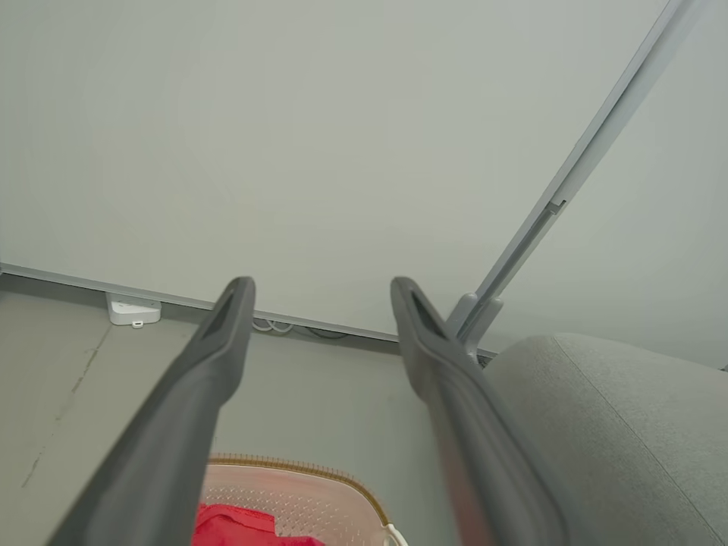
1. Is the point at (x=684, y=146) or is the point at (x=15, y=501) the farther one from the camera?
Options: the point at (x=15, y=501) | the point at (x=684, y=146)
the point at (x=684, y=146)
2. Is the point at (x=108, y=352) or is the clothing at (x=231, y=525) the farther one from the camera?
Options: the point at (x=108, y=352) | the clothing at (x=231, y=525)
the point at (x=108, y=352)
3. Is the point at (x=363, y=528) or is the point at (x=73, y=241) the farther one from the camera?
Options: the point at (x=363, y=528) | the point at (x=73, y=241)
the point at (x=73, y=241)
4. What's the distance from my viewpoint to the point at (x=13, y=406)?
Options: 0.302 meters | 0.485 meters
0.485 meters
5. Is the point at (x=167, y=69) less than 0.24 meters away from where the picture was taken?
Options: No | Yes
No
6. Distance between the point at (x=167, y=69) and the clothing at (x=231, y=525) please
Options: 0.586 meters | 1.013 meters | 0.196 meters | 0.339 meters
0.586 meters
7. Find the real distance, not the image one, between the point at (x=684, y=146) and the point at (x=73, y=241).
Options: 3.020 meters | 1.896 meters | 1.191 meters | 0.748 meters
1.191 meters
